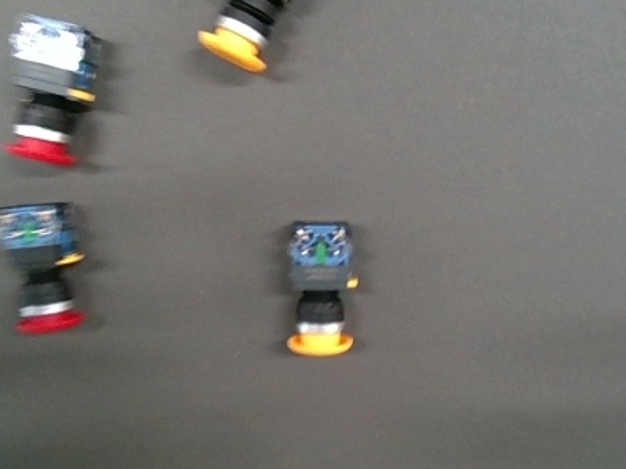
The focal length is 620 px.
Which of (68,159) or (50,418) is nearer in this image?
(68,159)

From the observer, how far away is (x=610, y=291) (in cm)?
39.5

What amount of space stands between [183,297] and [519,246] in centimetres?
21.5

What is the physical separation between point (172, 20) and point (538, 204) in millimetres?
247

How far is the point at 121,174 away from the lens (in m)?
0.386

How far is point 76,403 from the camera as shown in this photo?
15.98 inches

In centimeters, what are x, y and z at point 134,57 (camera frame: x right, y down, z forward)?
(-10.6, -10.5, 37.7)

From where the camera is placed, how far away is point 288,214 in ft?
1.278

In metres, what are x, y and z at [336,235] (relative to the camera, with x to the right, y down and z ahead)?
(0.013, 0.001, 0.364)

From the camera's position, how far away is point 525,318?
0.398 metres

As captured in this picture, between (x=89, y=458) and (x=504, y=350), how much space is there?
28.9cm

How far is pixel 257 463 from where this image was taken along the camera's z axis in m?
0.412

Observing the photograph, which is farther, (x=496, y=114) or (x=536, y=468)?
(x=536, y=468)

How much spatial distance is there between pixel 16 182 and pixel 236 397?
0.194 m

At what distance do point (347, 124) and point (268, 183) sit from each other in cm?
6.0

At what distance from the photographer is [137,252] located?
1.287 ft

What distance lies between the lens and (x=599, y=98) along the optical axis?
14.93 inches

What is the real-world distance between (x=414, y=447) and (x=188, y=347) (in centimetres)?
16.6

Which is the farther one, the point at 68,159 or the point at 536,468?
the point at 536,468

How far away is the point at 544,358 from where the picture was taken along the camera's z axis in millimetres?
402

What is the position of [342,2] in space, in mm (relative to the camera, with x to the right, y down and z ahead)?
(17, -135, 373)
